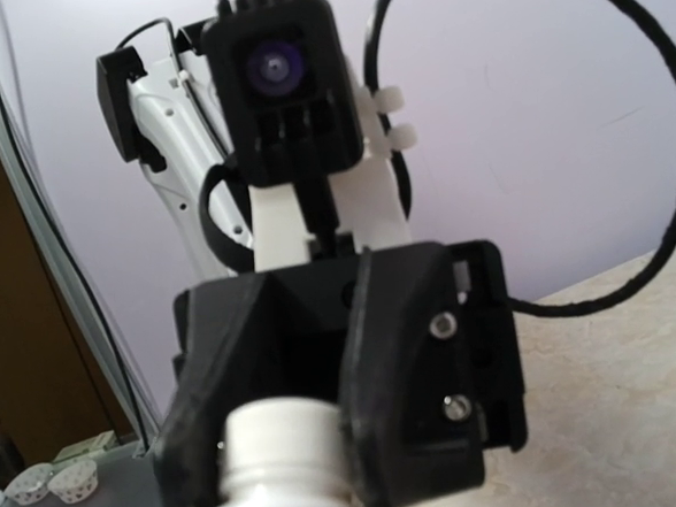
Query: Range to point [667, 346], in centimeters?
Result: 51.4 cm.
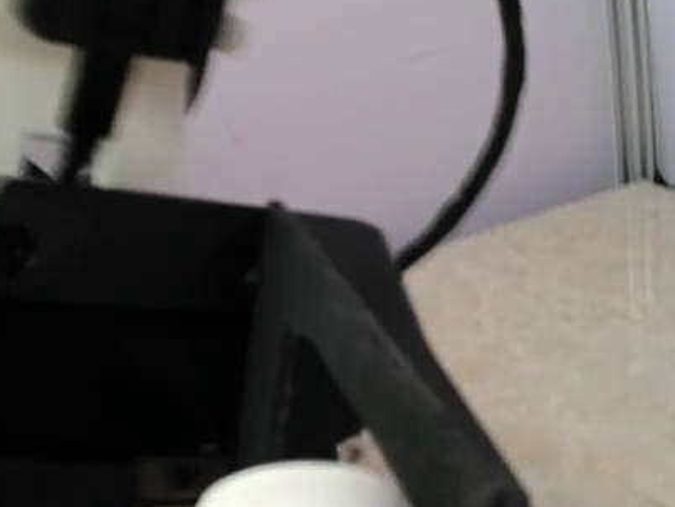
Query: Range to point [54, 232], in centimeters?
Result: 13.9 cm.
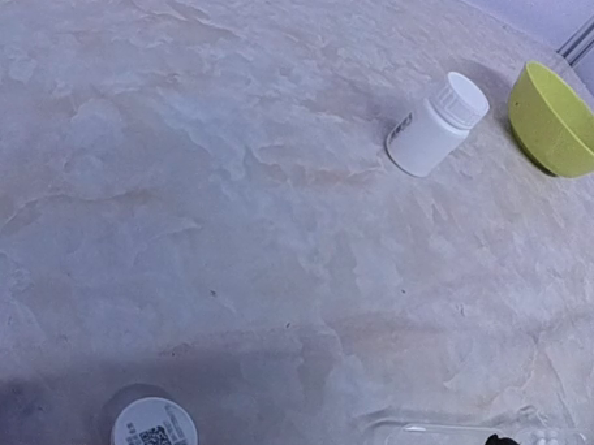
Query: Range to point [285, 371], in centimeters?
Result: 16.1 cm.
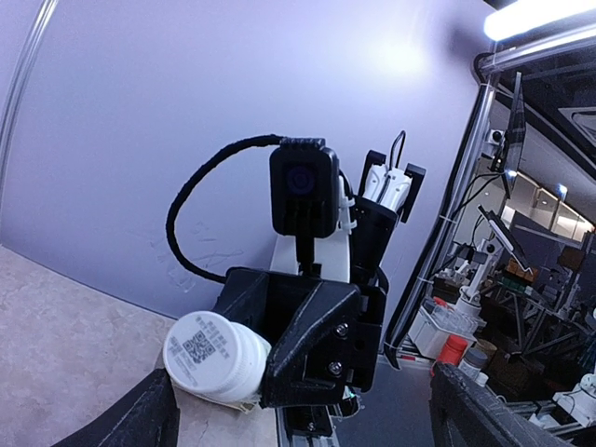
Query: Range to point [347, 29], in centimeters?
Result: 59.4 cm.
